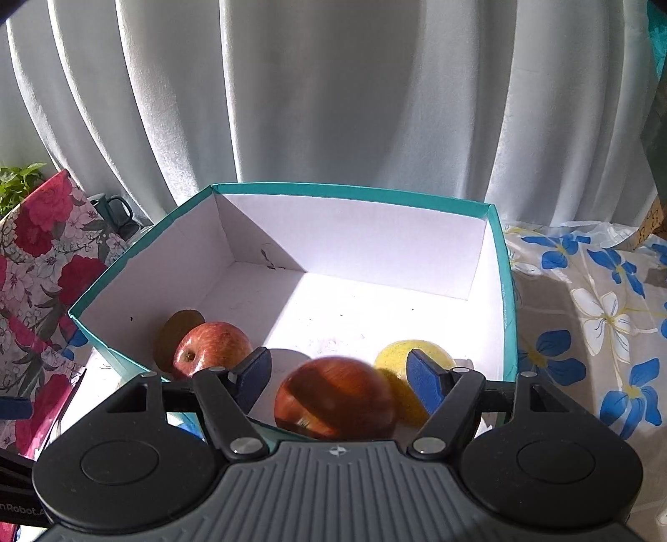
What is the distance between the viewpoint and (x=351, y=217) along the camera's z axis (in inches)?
11.06

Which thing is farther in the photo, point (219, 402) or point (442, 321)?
point (442, 321)

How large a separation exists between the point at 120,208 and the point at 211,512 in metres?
0.619

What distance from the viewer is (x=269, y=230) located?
1.073 ft

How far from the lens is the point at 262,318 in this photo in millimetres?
302

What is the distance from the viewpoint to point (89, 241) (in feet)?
1.136

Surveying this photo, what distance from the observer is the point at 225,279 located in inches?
13.91

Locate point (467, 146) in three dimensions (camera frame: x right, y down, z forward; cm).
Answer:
(16.5, -16.9, 34.4)

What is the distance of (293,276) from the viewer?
345 millimetres

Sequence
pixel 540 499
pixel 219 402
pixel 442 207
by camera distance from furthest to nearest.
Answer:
pixel 442 207 > pixel 219 402 > pixel 540 499

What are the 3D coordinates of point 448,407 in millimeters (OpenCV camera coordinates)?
(28, 32, 71)

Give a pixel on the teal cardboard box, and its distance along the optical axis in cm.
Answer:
(358, 190), 26.1 cm

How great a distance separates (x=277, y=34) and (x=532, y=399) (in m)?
0.381

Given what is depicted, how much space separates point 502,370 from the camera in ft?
0.421

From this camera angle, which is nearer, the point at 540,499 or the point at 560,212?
the point at 540,499

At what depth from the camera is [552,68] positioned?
0.761ft

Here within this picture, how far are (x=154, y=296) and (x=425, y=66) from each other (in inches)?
15.12

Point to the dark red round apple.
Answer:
(335,397)

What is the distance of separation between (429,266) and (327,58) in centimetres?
25.9
